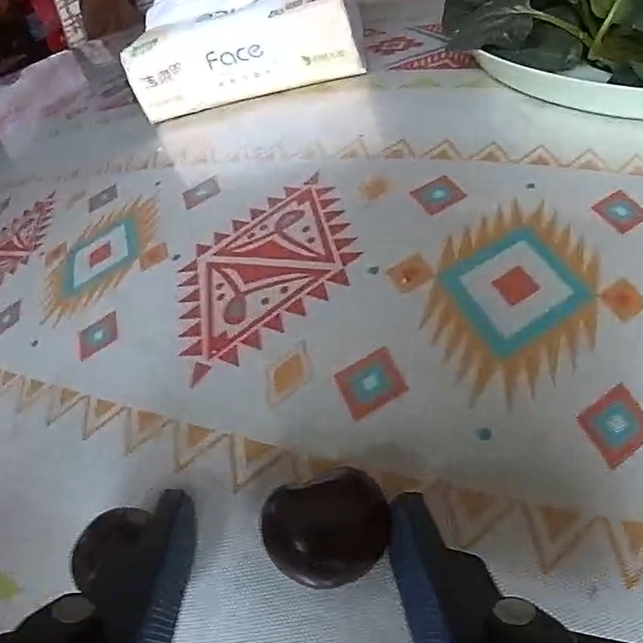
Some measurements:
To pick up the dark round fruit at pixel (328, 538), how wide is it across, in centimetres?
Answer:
2.9 centimetres, roughly.
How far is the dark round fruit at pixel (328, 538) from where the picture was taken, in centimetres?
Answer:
Its depth is about 11.1 centimetres.
